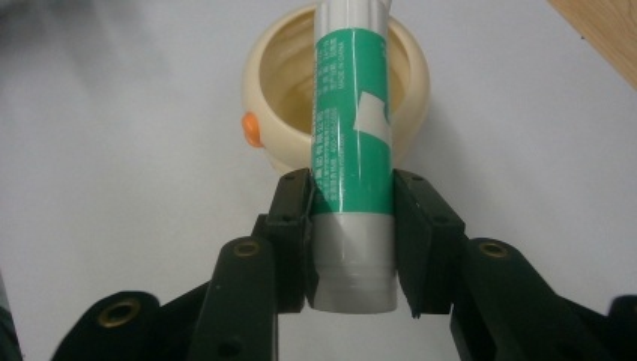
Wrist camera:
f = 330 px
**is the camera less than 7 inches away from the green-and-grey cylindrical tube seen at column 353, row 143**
Yes

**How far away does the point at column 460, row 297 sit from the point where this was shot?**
About 2.7 inches

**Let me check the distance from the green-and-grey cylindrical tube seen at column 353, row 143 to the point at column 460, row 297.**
About 1.9 inches

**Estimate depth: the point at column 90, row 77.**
About 11.5 inches

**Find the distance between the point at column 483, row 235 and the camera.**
About 9.3 inches

